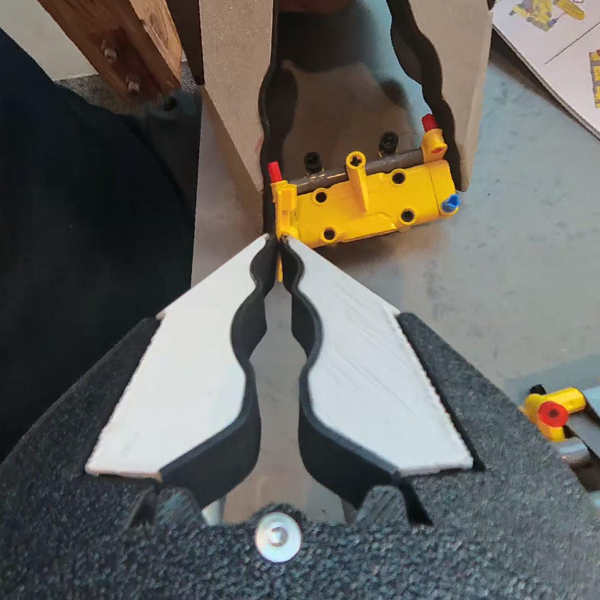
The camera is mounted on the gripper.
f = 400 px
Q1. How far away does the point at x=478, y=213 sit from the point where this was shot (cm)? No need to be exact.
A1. 18

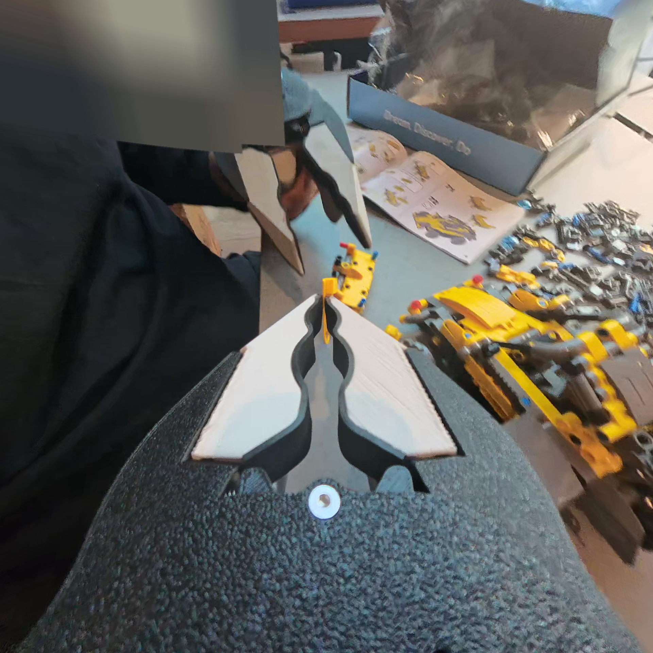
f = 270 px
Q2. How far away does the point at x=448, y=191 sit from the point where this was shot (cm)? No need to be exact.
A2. 35

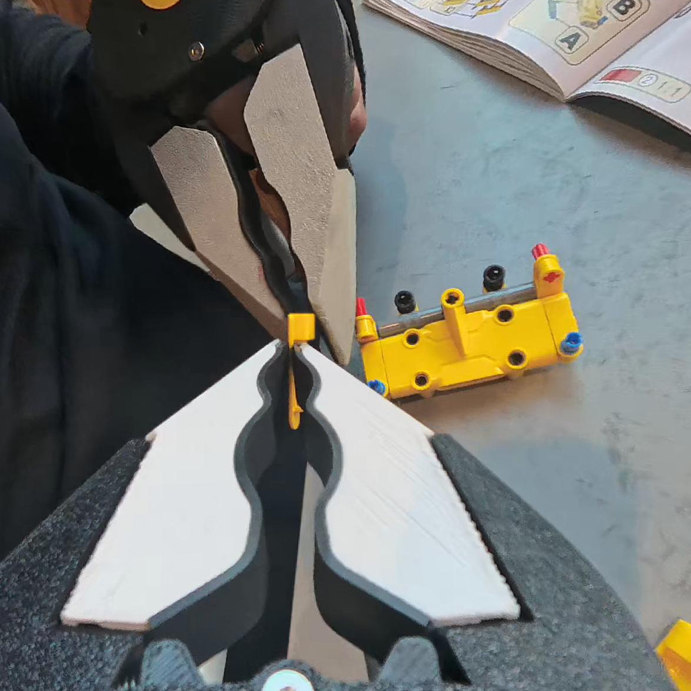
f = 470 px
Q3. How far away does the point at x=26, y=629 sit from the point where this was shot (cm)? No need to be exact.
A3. 5

